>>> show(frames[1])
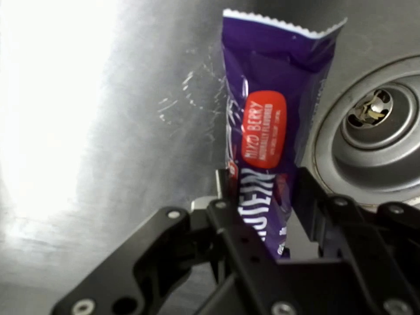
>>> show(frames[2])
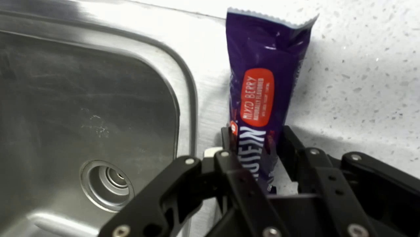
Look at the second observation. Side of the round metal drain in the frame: left.
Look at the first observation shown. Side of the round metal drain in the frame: right.
